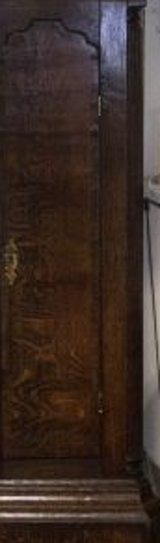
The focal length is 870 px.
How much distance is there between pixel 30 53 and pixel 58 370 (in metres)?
0.54

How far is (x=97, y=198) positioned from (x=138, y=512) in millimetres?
542

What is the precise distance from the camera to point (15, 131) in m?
1.42

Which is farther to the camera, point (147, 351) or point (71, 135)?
point (147, 351)

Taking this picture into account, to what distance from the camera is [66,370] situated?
153cm

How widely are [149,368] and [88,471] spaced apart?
286 mm

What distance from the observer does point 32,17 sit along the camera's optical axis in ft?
4.51

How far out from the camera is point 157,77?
164 centimetres

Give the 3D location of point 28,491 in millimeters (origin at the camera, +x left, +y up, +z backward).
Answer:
(90, -376, -1578)

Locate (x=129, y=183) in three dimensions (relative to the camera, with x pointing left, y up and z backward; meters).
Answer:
(-0.08, 0.15, -1.45)

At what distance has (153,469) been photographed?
170 centimetres

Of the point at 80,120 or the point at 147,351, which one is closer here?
the point at 80,120

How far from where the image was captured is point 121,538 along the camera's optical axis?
1.58m

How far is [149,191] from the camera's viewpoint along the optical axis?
1.63 m

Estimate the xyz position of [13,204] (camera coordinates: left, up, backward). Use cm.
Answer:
(11, 11, -145)

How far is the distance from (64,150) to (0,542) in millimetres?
685

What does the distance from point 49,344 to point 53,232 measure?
20cm

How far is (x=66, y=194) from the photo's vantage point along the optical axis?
1451 millimetres

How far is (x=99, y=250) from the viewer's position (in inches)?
58.4

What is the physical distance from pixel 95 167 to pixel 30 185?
0.37ft
